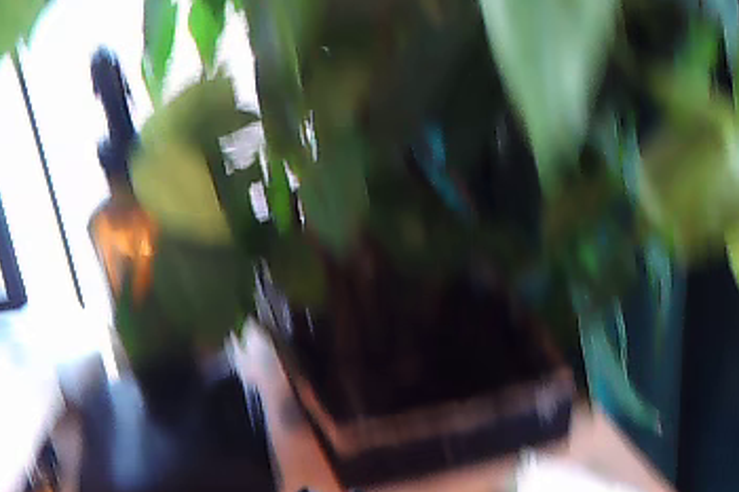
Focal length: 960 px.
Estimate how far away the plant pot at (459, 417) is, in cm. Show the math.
Actual size ≈ 13.7 cm
Opposite edges: (289, 383), (574, 404)
Size in pixels = √((574 - 289)² + (404 - 383)²) = 286 px
Depth = focal length · actual size / size in pixels = 960 · 13.7 / 286 = 46.0 cm
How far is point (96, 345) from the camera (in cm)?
55.3
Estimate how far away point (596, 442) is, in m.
0.47
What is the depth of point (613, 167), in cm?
38.5
